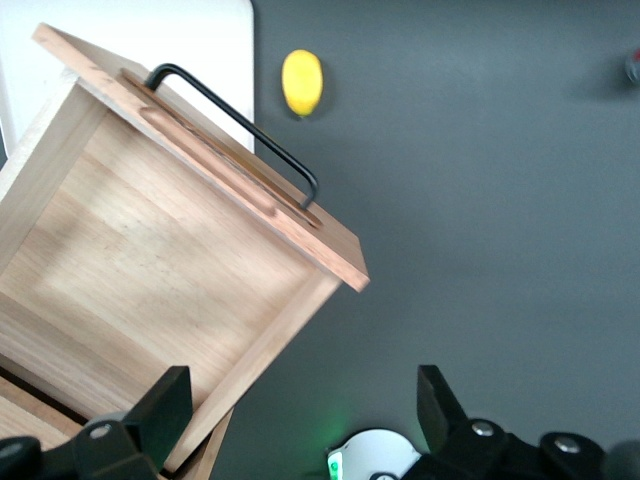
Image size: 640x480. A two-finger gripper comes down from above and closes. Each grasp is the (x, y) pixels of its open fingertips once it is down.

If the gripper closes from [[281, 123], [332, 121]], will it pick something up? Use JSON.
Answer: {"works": false, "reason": "slips"}

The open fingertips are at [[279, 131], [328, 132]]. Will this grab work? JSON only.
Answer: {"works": false, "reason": "misses"}

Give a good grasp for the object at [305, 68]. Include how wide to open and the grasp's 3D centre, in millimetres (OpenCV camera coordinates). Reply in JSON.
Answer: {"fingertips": [[278, 85], [329, 85]], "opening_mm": 72, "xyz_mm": [-30, -219, 543]}

